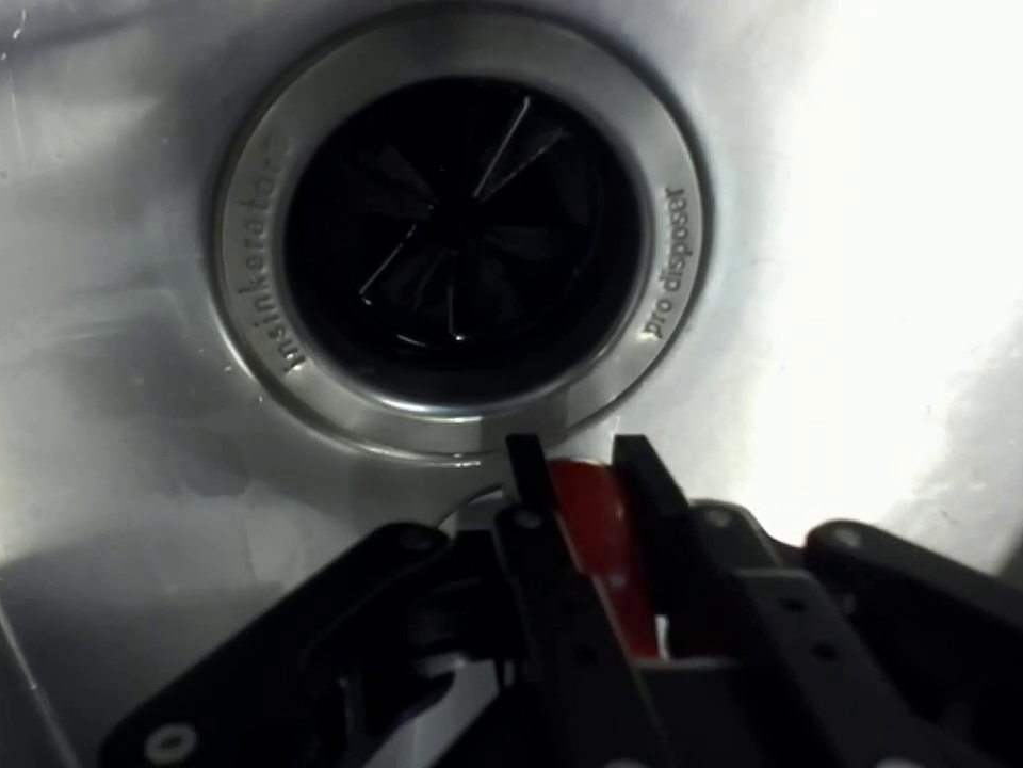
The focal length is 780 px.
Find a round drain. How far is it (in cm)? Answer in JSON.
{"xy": [459, 227], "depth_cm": 20.2}
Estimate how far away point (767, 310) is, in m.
0.196
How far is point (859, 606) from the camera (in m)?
0.116
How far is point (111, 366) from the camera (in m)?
0.196
